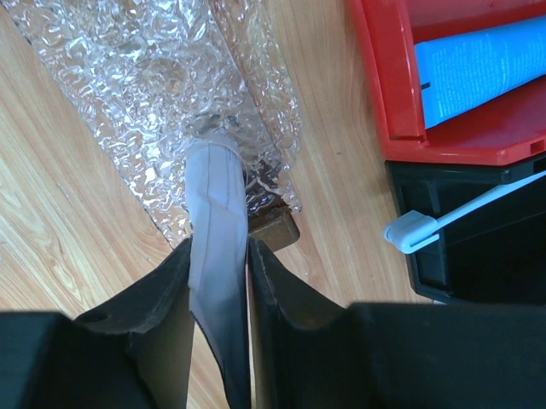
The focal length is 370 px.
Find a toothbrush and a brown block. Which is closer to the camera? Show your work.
Toothbrush: pixel (407, 231), depth ~ 22.9 cm
Brown block: pixel (276, 227), depth ~ 18.9 cm
Comparison: 18.9 < 22.9
Closer: brown block
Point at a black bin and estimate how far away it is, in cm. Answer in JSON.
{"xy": [479, 265], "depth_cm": 27.4}
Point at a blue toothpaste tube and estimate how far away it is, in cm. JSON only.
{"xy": [496, 60], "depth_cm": 19.5}
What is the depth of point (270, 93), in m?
0.24
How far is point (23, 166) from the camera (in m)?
0.26
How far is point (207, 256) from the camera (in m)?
0.11
